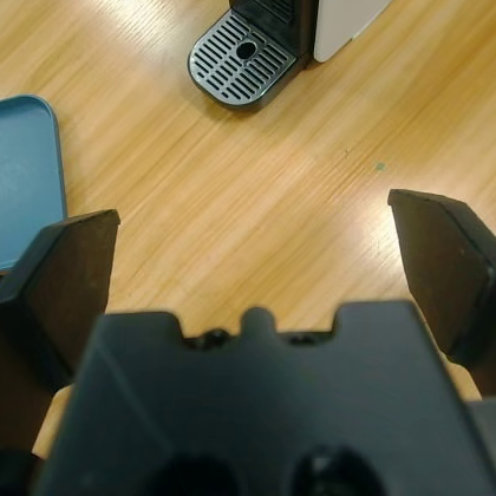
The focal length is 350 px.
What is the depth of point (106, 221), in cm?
11.4
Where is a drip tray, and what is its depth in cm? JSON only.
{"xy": [236, 64], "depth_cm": 31.3}
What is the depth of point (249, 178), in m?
0.319
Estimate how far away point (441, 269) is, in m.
0.092
